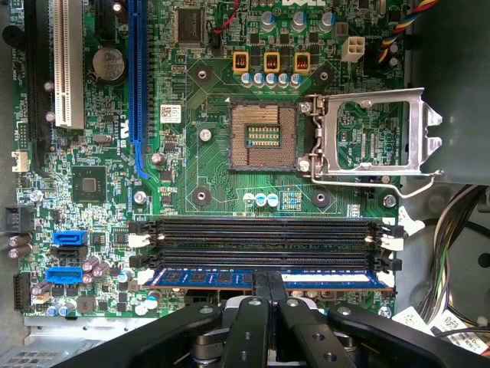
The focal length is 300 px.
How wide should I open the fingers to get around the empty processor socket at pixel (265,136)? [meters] It's about 0.040 m across.
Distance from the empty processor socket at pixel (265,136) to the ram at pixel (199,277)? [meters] That's roughly 0.093 m.
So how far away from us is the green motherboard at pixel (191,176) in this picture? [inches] That's 7.5 in.
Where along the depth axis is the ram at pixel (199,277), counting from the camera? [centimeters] It's roughly 17.4 cm from the lens.
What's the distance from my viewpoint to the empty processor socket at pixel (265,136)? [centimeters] That's 18.8 cm.
